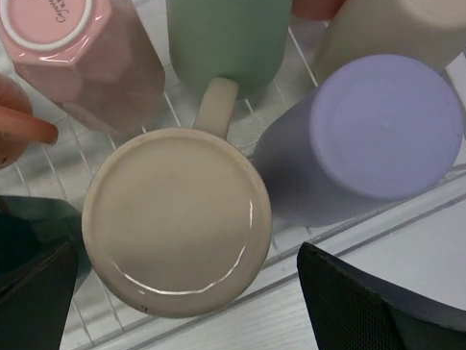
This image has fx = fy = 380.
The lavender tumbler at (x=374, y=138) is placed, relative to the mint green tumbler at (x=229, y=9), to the right in this shot.
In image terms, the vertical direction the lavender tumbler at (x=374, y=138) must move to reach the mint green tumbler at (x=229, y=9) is up.
